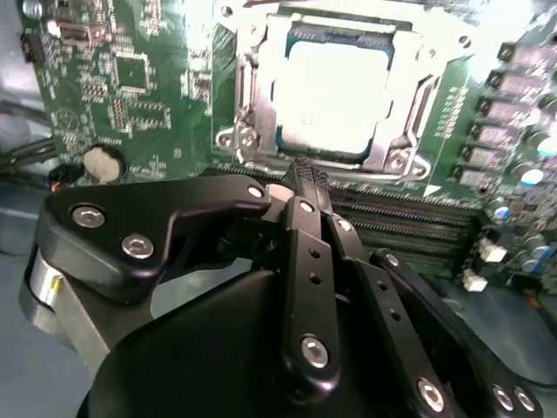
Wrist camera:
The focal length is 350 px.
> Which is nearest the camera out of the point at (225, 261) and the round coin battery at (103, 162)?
the point at (225, 261)
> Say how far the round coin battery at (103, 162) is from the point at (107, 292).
roughly 13.3 cm
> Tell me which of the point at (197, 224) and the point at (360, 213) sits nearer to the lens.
the point at (197, 224)
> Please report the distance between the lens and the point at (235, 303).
roughly 7.5 cm
